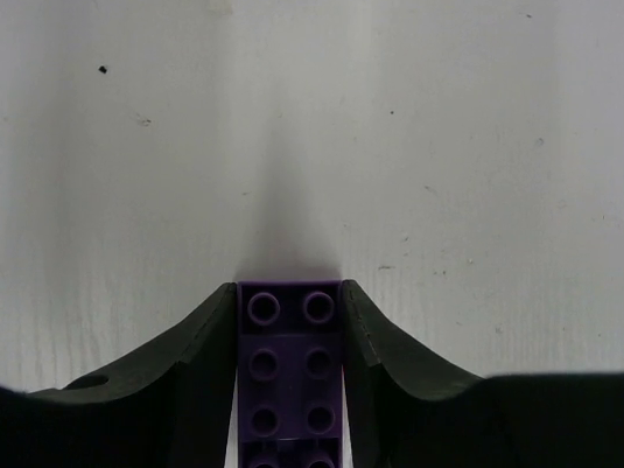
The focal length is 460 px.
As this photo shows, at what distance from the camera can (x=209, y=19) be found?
0.500ft

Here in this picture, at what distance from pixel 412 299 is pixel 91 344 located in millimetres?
107

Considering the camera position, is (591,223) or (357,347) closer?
(357,347)

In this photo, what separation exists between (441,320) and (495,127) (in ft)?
0.231

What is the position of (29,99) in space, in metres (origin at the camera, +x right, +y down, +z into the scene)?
(-0.091, -0.043, 0.146)

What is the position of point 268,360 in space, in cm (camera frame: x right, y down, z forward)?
(-1.3, 3.6, 13.3)

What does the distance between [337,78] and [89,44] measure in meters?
0.082

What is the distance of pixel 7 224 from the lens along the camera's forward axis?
14.4 centimetres

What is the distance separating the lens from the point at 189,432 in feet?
0.269

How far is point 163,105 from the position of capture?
0.493 ft

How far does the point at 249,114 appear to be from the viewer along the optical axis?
0.154 m

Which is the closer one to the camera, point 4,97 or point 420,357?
point 420,357

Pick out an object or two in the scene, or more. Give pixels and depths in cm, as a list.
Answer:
- purple lego (289, 393): 13.3 cm

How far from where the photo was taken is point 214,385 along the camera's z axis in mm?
102

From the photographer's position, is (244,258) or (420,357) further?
(244,258)

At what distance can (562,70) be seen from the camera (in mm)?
166

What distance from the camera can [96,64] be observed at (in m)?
0.148

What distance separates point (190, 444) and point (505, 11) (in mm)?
170
